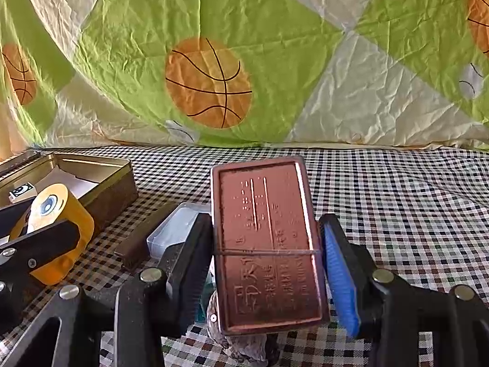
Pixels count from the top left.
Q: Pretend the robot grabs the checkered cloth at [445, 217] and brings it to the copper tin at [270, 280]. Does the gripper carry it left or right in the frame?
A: left
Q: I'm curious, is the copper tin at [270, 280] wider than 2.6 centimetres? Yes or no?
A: Yes
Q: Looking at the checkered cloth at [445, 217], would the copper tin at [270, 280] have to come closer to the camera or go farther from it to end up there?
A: farther
